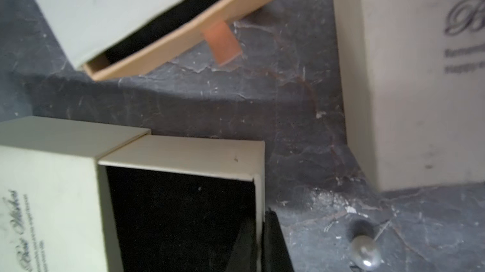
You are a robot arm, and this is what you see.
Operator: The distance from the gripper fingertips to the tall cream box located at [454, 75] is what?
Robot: 8.8 cm away.
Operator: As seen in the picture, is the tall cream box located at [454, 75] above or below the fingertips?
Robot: The tall cream box located at [454, 75] appears above the fingertips in the picture.
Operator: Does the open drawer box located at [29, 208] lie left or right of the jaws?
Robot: Left, I think.
